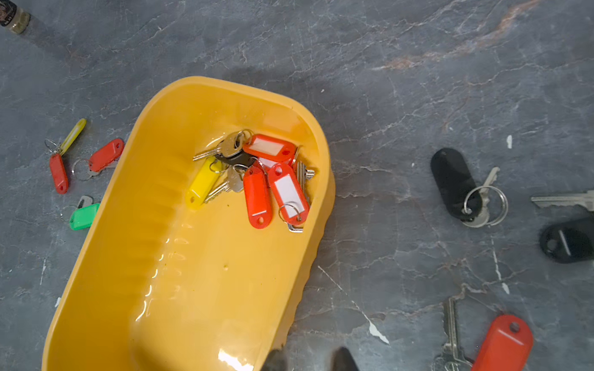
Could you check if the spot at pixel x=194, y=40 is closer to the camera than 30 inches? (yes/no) Yes
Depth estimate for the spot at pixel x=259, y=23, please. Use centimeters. 29.3 centimeters
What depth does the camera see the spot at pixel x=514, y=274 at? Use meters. 0.172 meters
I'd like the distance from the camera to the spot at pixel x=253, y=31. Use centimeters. 29.3 centimeters
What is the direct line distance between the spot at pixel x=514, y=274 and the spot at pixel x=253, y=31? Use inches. 11.5 inches
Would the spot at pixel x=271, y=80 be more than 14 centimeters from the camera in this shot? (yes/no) Yes
